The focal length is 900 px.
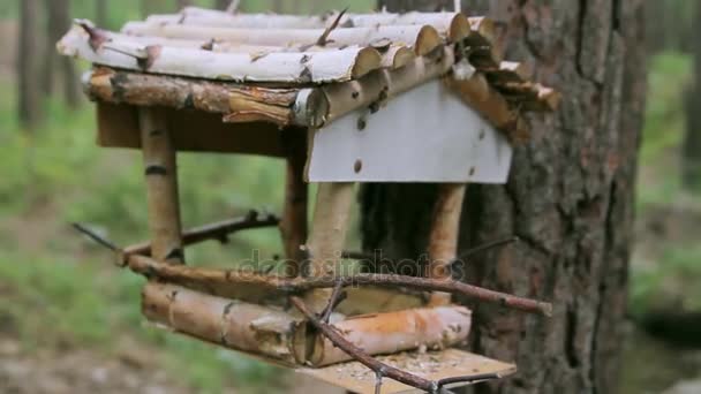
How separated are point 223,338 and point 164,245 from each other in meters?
0.31

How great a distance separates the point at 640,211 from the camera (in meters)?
7.08

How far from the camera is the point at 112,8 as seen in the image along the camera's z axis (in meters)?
15.2

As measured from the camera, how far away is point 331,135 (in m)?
1.42

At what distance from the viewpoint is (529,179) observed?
2.05 meters

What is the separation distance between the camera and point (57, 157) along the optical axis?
741 centimetres

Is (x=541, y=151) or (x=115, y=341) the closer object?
(x=541, y=151)

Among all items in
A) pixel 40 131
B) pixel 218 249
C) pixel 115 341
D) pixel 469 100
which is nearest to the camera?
pixel 469 100

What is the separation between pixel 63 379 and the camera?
4.32 metres

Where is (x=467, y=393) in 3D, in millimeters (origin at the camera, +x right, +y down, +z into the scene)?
(274, 460, 2113)

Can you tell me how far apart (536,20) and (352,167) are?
0.76m

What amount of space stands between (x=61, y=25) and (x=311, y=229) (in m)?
7.98

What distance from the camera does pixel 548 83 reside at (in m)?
2.05

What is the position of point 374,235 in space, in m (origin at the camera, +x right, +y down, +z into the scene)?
(0.06, 0.09, 2.17)

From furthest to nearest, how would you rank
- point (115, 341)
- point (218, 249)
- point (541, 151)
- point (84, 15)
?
1. point (84, 15)
2. point (218, 249)
3. point (115, 341)
4. point (541, 151)

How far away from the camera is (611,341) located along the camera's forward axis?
7.51 ft

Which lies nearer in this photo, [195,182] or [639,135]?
[639,135]

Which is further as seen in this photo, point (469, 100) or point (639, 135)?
point (639, 135)

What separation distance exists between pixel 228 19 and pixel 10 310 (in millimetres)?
3307

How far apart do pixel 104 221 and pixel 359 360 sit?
17.8 feet

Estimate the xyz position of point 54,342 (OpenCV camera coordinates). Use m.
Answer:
(-1.50, 0.74, 4.58)

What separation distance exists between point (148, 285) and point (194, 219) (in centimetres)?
481

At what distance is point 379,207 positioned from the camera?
2150 mm
